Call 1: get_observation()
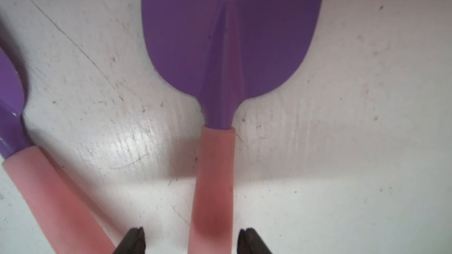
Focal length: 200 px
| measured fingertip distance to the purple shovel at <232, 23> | 3.7 inches |
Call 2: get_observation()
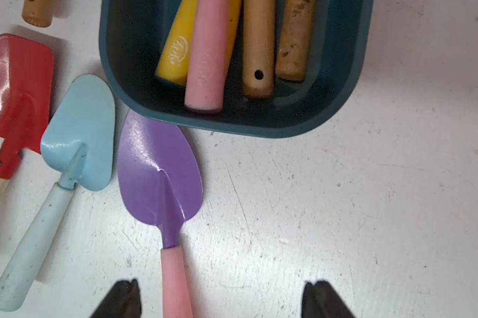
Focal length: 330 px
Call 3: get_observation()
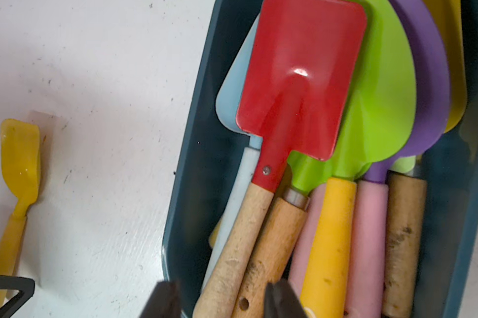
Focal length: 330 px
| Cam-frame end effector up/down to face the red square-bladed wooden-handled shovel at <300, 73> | up |
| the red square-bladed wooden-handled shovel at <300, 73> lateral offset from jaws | right by 1.7 inches |
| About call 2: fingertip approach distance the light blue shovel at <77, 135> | 7.3 inches |
